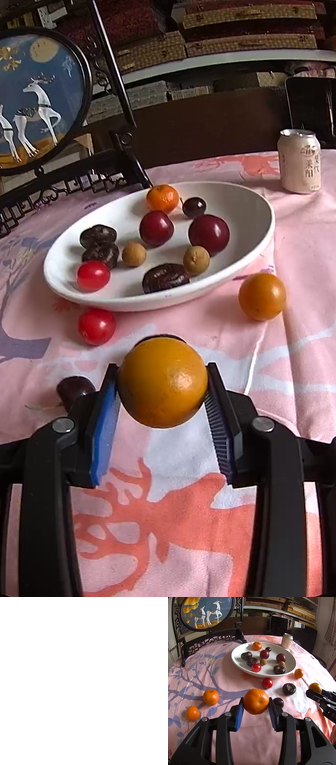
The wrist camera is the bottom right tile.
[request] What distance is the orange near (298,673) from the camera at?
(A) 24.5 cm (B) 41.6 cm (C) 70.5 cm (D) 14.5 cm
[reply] A
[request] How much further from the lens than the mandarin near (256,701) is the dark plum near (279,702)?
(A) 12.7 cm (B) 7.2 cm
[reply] B
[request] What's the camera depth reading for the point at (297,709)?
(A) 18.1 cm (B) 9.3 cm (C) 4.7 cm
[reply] A
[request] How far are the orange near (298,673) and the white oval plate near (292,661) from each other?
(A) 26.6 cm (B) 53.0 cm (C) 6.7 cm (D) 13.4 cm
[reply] C
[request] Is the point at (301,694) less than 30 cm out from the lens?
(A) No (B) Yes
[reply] B
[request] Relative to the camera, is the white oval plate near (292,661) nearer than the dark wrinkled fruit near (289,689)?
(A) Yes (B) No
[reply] B
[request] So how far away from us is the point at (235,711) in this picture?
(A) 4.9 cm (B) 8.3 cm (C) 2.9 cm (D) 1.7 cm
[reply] B
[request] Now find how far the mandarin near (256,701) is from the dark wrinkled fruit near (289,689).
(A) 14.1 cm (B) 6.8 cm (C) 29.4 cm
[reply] A
